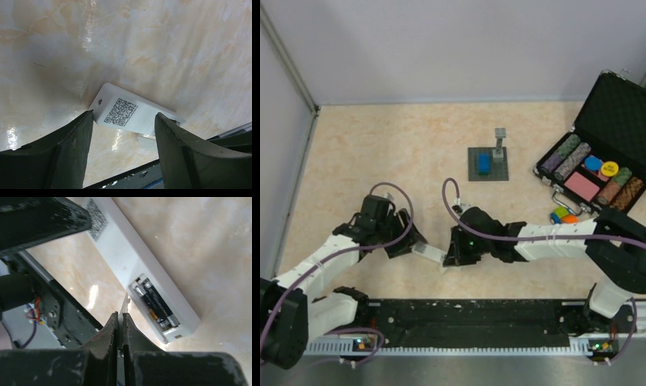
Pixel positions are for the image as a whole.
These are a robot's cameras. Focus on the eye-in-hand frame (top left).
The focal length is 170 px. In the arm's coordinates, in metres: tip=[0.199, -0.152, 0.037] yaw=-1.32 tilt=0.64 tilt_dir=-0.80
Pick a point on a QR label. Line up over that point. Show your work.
QR label: at (121, 112)
Where the gripper would land: (118, 112)
Offset right in the picture ≈ 0.003 m
Offset up in the picture ≈ -0.002 m
Picture right, in the arm's axes = (cos(yaw), sin(yaw)) = (cos(-1.32), sin(-1.32)) = (0.248, -0.969)
Picture up, in the arm's axes = (-sin(yaw), cos(yaw)) = (0.969, 0.248)
Move = offset right × picture right + offset up × picture up = 0.003 × (0.248, -0.969) + (-0.002) × (0.969, 0.248) = (-0.001, -0.003) m
Target = tip + move = (0.199, -0.152) + (-0.001, -0.003) = (0.198, -0.155) m
Length of the move = √((-0.001)² + (-0.003)²) = 0.003 m
Lined up to begin with (within 0.02 m)? 0.003 < 0.02, so yes
